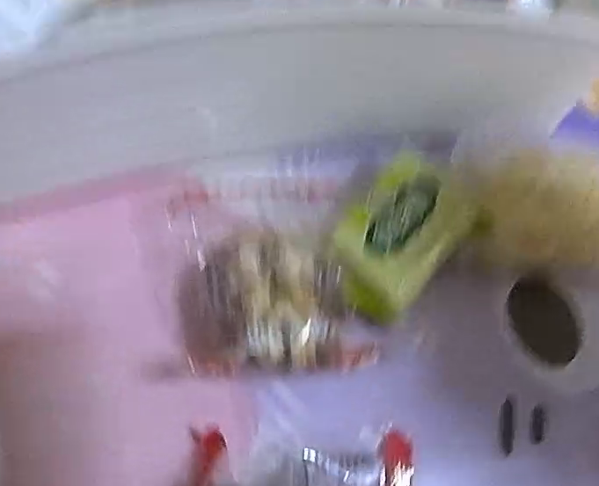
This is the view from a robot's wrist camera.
| closer to camera (the surface at <458, 122> vs the surface at <523, 257>) | The surface at <523, 257>. |
| distance camera to the surface at <206, 226> | 20.7 cm. |
| distant one of the surface at <181, 213>, the surface at <131, 403> | The surface at <181, 213>. |
| viewer distance to the surface at <358, 405> | 17.8 cm. |
